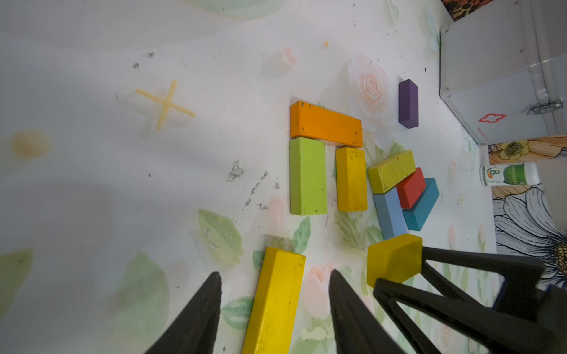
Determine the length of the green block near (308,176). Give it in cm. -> approximately 5.9cm
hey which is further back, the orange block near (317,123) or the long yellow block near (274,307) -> the orange block
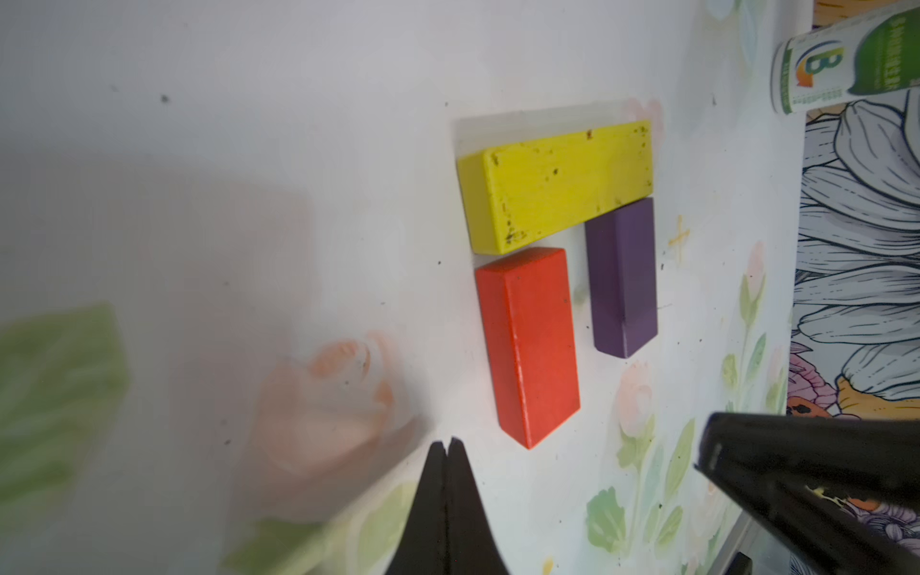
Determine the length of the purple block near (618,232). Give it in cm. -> approximately 6.0cm
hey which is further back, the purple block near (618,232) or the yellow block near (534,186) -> the purple block
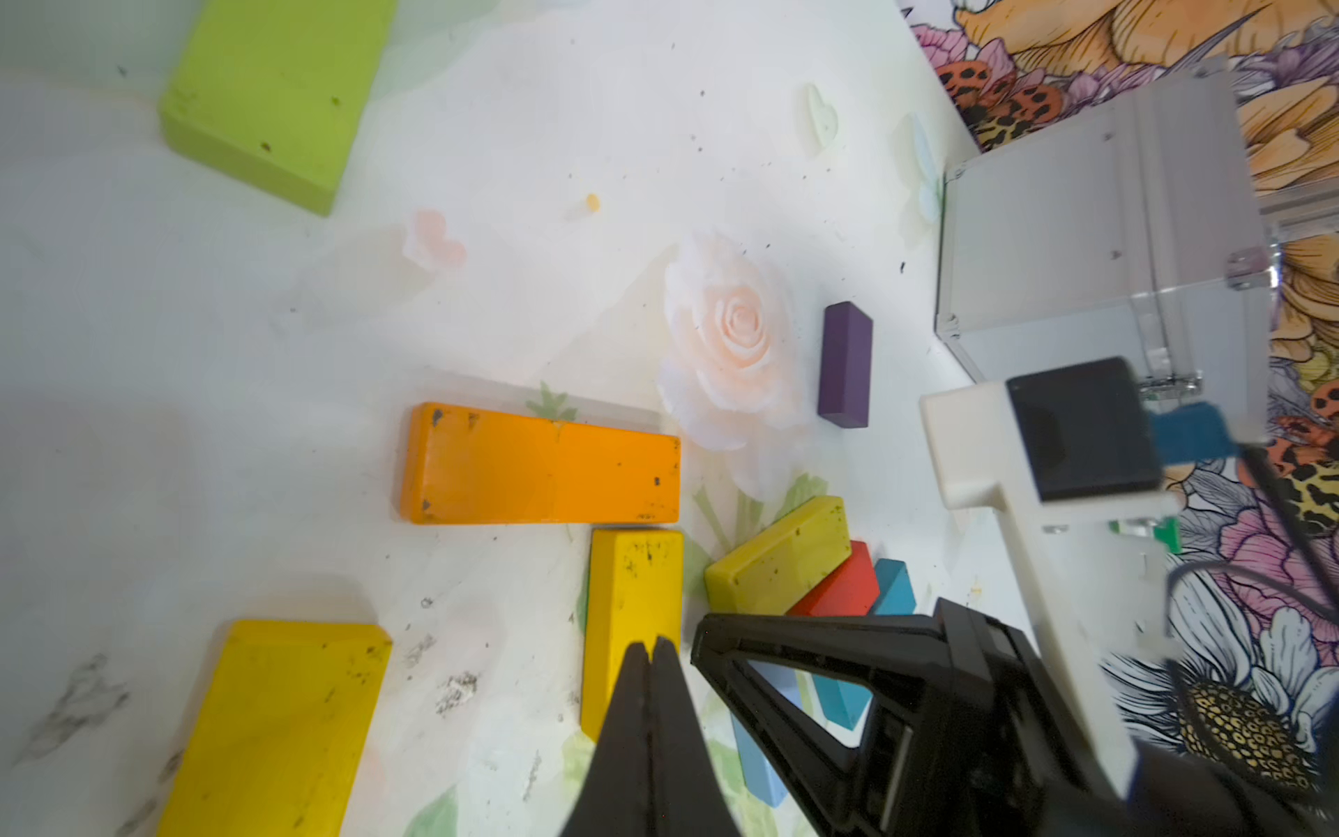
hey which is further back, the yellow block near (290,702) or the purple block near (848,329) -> the purple block
